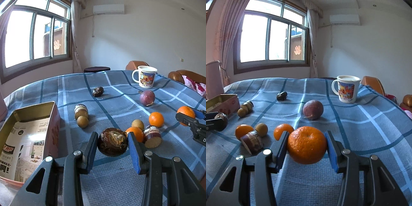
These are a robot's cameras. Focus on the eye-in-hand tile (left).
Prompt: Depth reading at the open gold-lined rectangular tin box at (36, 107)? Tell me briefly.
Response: Looks like 0.215 m.

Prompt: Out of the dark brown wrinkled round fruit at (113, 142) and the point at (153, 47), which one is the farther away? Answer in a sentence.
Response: I think the point at (153, 47).

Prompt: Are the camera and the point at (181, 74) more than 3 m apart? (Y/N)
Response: N

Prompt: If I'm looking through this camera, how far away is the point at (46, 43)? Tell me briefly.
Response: Estimated at 1.338 m.

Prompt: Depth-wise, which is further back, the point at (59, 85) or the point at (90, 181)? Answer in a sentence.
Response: My answer is the point at (59, 85).

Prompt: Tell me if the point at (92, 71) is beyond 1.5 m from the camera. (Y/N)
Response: Y

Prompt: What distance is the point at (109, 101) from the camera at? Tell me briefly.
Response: Roughly 0.319 m from the viewpoint.

